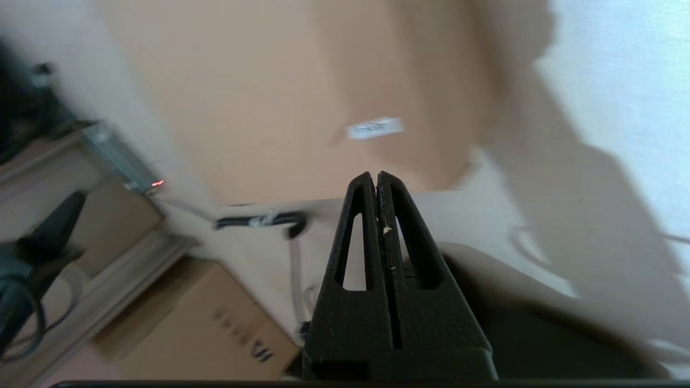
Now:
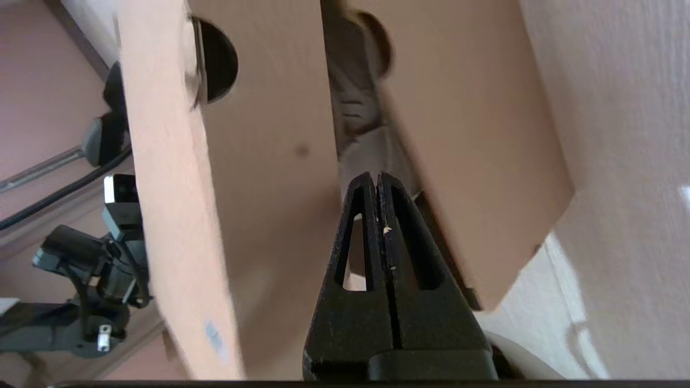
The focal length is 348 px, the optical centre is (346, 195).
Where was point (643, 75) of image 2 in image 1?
out of view
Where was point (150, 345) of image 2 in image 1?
[82, 353]
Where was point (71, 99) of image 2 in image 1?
out of view
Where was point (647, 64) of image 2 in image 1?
out of view
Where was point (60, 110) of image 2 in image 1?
out of view
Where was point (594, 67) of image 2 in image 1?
out of view
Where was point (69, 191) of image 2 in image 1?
out of view
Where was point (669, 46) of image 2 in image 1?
out of view
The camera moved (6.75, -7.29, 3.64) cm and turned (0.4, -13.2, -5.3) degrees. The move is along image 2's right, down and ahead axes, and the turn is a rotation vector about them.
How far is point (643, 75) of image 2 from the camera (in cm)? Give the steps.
Match in image 1: out of view, so can't triangulate
Depth ≈ 17.5 cm
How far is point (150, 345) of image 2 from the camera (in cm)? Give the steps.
Match in image 1: (82, 353)
Lens distortion: small
Corrected for the turn = (82, 353) rotated by (-0.4, 13.2, 5.3) degrees = (179, 316)
Shift in x = 179 - 150 = 29 px
Pixels from centre = 179 - 346 = -167 px
Depth = (focal length · move right - pixels from centre · move ahead) / shift = (348 · 6.75 - (-167) · 3.64) / 29 = (2349 - (-607.88)) / 29 = 2956.88 / 29 = 102.0 cm
